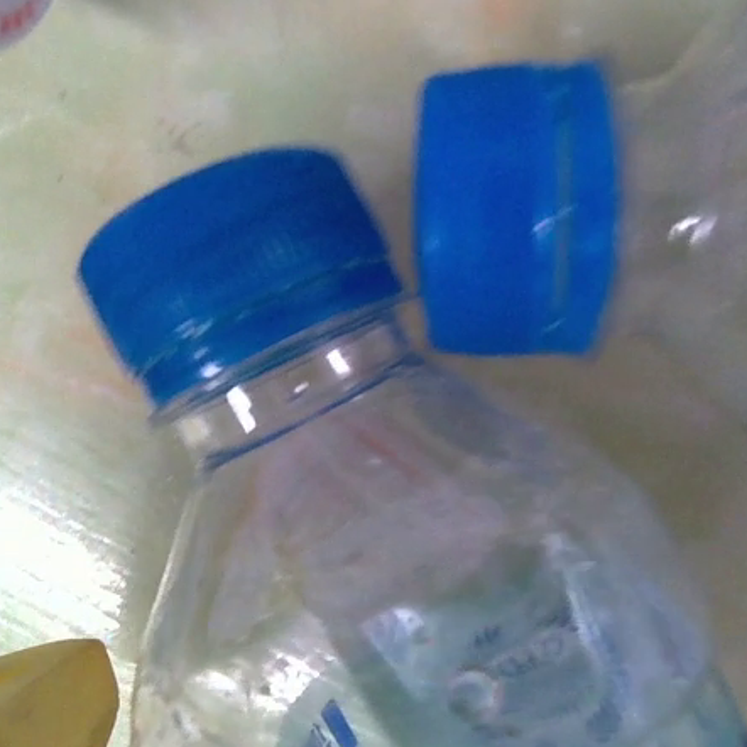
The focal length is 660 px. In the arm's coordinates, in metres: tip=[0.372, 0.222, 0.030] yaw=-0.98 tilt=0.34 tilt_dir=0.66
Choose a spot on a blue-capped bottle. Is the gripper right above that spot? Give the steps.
Blue-capped bottle: at (426, 609)
Where the gripper would land: (441, 664)
Gap right in the picture ≈ -0.001 m
Gap up in the picture ≈ 0.016 m
Picture right, in the arm's axes = (cos(yaw), sin(yaw)) = (cos(-0.98), sin(-0.98)) = (0.557, -0.830)
Picture up, in the arm's axes = (-sin(yaw), cos(yaw)) = (0.830, 0.557)
Move = gap right · picture right + gap up · picture up = -0.001 · (0.557, -0.830) + 0.016 · (0.830, 0.557) = (0.013, 0.010) m
Target = tip + move = (0.372, 0.222) + (0.013, 0.010) = (0.385, 0.232) m
Distance to move = √(0.013² + 0.010²) = 0.016 m
Lined up (within 0.02 m)? 0.016 < 0.02, so yes
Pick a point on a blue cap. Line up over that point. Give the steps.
Blue cap: at (516, 142)
Where the gripper would land: (441, 664)
Gap right in the picture ≈ 0.010 m
Gap up in the picture ≈ 0.067 m
Picture right, in the arm's axes = (cos(yaw), sin(yaw)) = (cos(-0.98), sin(-0.98)) = (0.557, -0.830)
Picture up, in the arm's axes = (-sin(yaw), cos(yaw)) = (0.830, 0.557)
Move = gap right · picture right + gap up · picture up = 0.010 · (0.557, -0.830) + 0.067 · (0.830, 0.557) = (0.061, 0.029) m
Target = tip + move = (0.372, 0.222) + (0.061, 0.029) = (0.433, 0.251) m
Distance to move = √(0.061² + 0.029²) = 0.068 m
Lined up before moving (within 0.02 m)? 0.068 ≥ 0.02, so no
